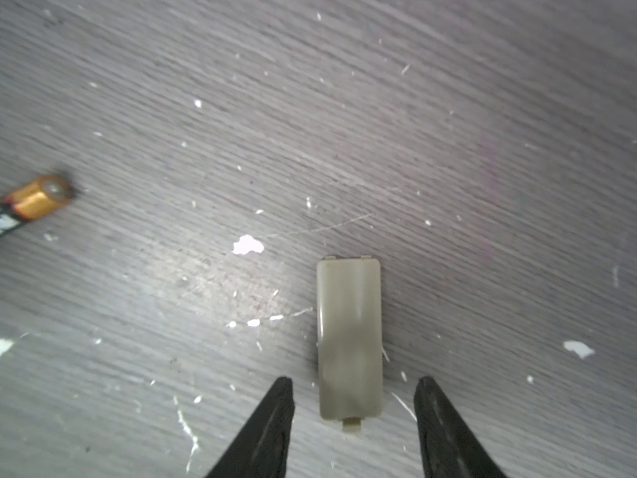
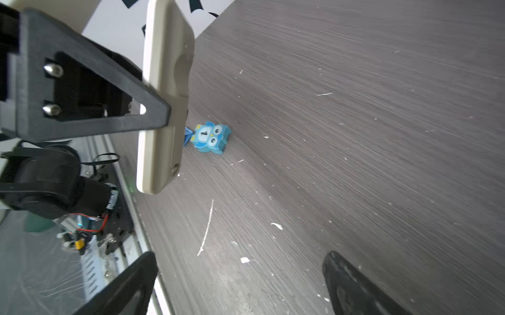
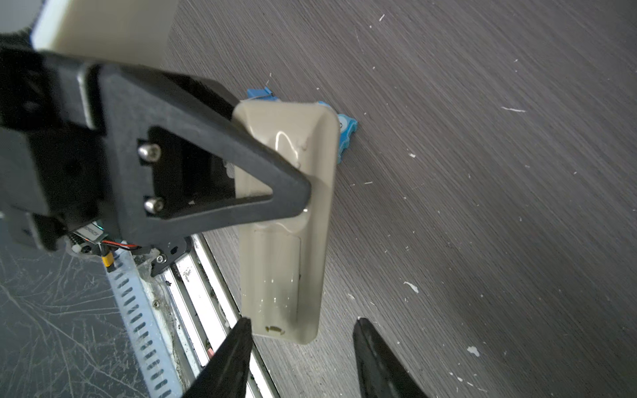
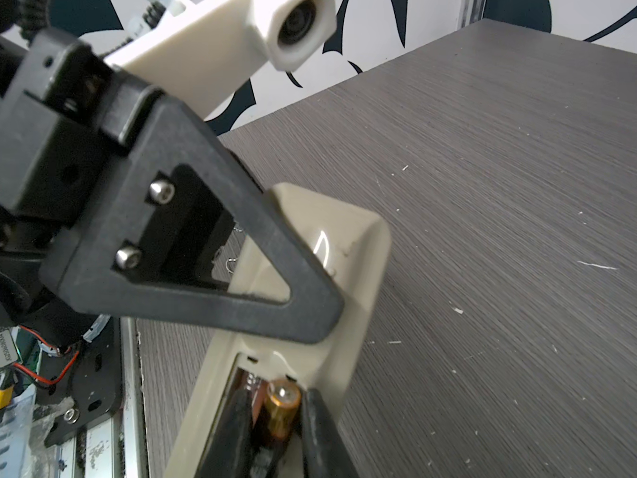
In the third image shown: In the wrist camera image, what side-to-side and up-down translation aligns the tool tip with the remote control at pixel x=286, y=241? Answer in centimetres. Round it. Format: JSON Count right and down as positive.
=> {"right_cm": -1, "down_cm": -2}
